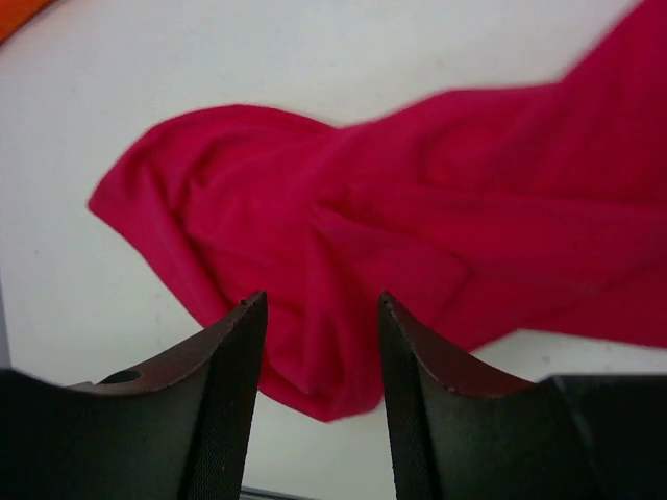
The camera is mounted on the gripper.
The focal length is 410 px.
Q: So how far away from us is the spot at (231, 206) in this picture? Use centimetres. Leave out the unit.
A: 32.7
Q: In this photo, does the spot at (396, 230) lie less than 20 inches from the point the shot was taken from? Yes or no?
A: yes
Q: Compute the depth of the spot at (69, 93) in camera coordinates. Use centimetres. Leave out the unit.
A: 43.5
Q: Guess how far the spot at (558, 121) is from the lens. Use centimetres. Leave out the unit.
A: 23.0
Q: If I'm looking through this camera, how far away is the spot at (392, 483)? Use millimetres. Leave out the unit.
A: 295
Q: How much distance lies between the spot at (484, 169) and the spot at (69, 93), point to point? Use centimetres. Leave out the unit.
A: 44.3
